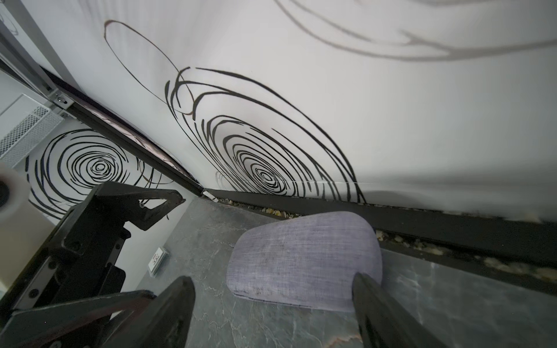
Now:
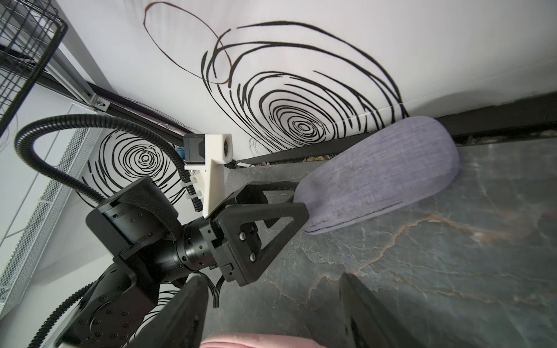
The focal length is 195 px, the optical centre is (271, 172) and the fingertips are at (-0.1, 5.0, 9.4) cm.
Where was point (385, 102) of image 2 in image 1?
[341, 177]
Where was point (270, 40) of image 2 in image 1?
[229, 88]
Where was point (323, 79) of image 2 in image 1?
[281, 139]
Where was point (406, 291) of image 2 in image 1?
out of view
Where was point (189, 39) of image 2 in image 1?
[150, 64]
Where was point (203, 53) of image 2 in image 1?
[166, 81]
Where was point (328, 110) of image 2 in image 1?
[288, 168]
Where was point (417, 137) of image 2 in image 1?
[344, 241]
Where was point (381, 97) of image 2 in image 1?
[337, 172]
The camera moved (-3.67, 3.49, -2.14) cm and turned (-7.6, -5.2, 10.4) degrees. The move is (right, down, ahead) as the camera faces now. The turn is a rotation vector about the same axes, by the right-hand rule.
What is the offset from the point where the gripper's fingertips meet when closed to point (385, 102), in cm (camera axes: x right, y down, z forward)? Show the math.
In image 1: (341, 177)
Lens distortion: small, but non-square pixels can throw off triangulation
Depth by eye ≈ 20.5 cm
Right of the camera ≈ 12.0 cm
Down from the camera ≈ -6.9 cm
From the fingertips = (right, down, depth) - fingertips = (12.0, -6.9, 20.5) - (-0.1, 5.0, 9.4) = (12.1, -11.9, 11.1) cm
Is that point where the fingertips would close? no
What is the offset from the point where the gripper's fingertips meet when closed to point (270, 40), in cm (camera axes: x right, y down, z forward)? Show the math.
In image 1: (229, 88)
Lens distortion: small
With the camera's turn undone = (229, 88) rotated by (7.6, 5.2, -10.4) degrees = (228, 66)
Parallax in x = 228 - 270 = -42 px
Pixels from centre = 228 - 271 = -43 px
Depth = (focal length · move right - pixels from centre · move ahead) / parallax = (195 · (-3.67) - (-43) · (-2.14)) / (-42) = (-715.65 - 92.02) / (-42) = -807.67 / (-42) = 19.2 cm
Right of the camera ≈ -0.1 cm
Down from the camera ≈ -12.2 cm
From the fingertips = (right, down, depth) - fingertips = (-0.1, -12.2, 19.2) - (-0.1, 5.0, 9.4) = (0.0, -17.2, 9.8) cm
Is that point where the fingertips would close? no
